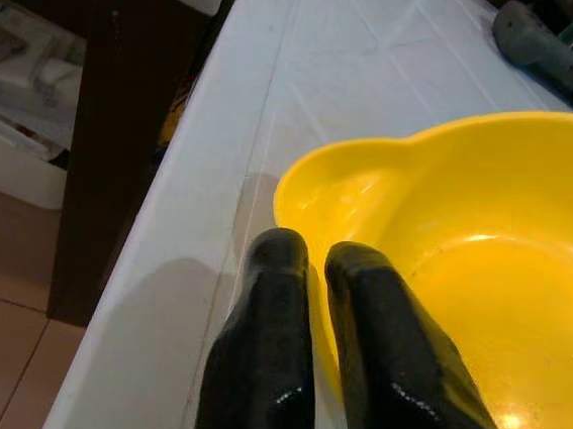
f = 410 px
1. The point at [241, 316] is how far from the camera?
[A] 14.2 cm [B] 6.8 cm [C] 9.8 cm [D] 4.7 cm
[B]
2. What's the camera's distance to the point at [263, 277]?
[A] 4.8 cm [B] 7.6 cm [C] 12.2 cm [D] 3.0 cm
[B]
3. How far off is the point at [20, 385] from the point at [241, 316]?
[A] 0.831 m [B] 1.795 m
[A]
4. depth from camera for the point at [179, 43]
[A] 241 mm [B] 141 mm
[A]
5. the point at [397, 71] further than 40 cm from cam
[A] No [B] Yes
[A]
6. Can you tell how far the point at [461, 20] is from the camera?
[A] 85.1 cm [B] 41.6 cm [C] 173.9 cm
[B]
